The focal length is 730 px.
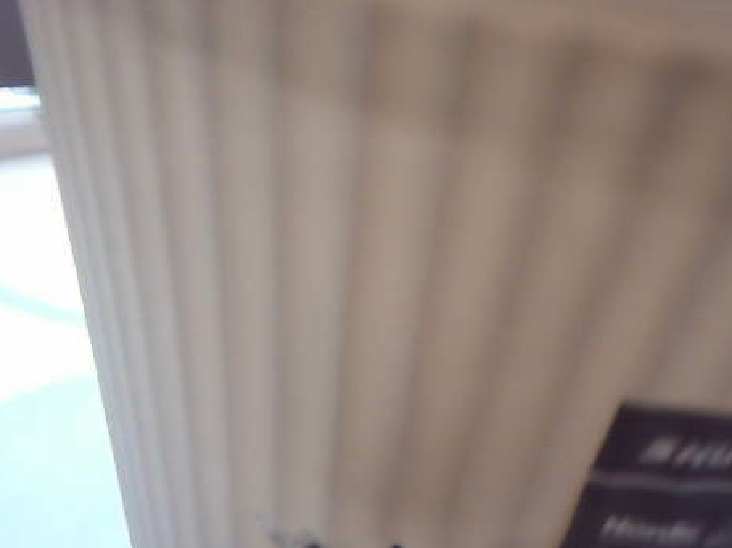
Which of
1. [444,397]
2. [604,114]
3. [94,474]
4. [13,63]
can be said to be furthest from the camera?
[13,63]

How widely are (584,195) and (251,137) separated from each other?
0.117 feet

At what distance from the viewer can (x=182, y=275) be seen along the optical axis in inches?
3.90

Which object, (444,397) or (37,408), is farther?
(37,408)

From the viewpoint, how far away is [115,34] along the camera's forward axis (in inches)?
3.36

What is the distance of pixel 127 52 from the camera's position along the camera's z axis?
85mm

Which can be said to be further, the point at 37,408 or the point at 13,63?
the point at 13,63

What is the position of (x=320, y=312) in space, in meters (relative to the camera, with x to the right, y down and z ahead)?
(-0.005, 0.005, 0.088)

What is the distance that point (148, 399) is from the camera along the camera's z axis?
0.123 m

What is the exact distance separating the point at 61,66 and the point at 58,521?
0.800 feet

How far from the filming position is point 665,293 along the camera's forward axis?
3.04 inches

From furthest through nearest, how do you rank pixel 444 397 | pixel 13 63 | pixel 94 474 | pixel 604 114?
pixel 13 63 > pixel 94 474 > pixel 444 397 > pixel 604 114

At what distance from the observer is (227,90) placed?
7.8cm

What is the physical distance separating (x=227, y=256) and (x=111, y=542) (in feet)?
0.772

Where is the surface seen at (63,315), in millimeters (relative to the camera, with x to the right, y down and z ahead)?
(-161, 22, 406)

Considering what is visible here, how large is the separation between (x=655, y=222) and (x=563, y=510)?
46 mm

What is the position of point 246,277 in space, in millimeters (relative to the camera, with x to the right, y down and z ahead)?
(-15, 0, 92)

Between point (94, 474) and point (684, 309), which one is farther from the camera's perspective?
point (94, 474)

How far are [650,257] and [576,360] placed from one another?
0.051 ft

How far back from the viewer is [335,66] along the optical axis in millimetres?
71

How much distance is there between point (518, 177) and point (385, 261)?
1.8 centimetres

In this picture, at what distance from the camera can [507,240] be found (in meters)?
0.075

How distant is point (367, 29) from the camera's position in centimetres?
6.8
